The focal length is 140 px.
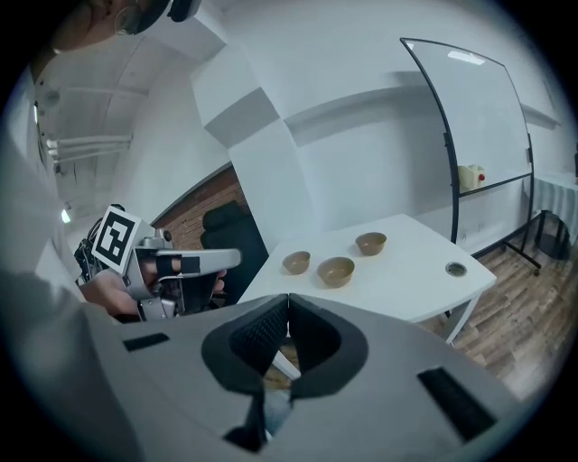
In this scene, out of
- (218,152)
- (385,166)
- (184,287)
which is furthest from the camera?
(218,152)

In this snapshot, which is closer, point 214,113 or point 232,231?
point 214,113

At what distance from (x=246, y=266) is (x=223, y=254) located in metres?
0.918

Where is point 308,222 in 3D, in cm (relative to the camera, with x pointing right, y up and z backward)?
(12.4, 4.0, -80.1)

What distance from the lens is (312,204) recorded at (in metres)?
0.755

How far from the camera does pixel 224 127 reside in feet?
2.089

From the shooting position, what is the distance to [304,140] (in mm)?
779

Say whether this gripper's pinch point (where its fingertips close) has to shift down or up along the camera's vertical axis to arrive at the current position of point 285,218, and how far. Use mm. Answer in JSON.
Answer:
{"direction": "up", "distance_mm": 117}

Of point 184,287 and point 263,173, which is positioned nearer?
point 184,287

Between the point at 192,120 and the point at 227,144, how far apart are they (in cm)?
51.3

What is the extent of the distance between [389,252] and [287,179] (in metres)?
0.610

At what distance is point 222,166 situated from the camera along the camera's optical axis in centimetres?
88.0

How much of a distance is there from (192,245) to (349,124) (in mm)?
1989

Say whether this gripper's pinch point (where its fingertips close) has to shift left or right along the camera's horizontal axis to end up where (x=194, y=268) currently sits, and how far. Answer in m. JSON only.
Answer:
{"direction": "left", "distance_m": 0.101}

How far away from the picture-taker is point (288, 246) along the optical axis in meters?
0.783

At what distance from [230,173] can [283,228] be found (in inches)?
25.23

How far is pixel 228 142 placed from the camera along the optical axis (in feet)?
2.401

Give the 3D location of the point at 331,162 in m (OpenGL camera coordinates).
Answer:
(0.281, 0.420, -0.789)

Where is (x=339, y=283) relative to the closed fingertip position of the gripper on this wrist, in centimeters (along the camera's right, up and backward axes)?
(15.5, -10.4, -25.4)

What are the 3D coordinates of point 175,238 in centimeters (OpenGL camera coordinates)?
(-156.4, -13.4, -159.1)

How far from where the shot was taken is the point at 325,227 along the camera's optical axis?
0.958 meters

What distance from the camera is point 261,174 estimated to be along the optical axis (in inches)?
30.38

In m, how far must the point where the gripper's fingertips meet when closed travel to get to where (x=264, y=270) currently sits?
0.541

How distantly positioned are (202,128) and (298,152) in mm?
778

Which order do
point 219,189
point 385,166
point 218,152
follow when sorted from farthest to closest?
point 219,189, point 218,152, point 385,166

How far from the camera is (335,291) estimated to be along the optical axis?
0.370m
